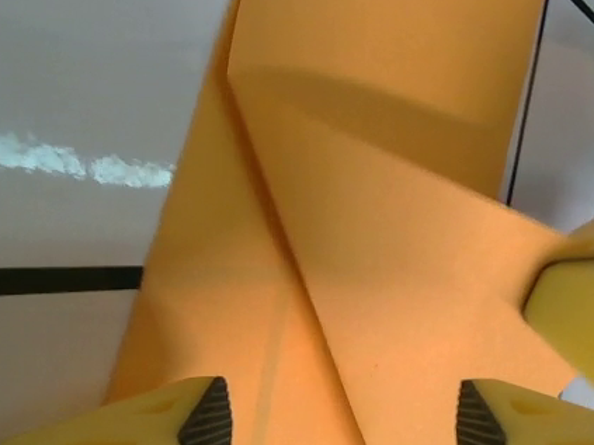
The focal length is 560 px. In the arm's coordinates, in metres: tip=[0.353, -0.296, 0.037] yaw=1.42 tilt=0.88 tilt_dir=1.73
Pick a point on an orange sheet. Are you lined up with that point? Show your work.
Orange sheet: at (336, 267)
Where the gripper would land, going straight down: (241, 352)
Error right in the image: about 0.021 m
Error up in the image: about 0.014 m
Image right, in the arm's axes = (cos(yaw), sin(yaw)) = (cos(1.42), sin(1.42)) = (0.150, 0.989)
Image up, in the arm's axes = (-sin(yaw), cos(yaw)) = (-0.989, 0.150)
Move = error right * image right + error up * image up = 0.021 * (0.150, 0.989) + 0.014 * (-0.989, 0.150) = (-0.011, 0.023) m
Goal = tip + move = (0.353, -0.296) + (-0.011, 0.023) = (0.342, -0.273) m
Distance to move = sqrt((-0.011)^2 + 0.023^2) = 0.025 m
Lined up (within 0.02 m)? 0.025 >= 0.02, so no
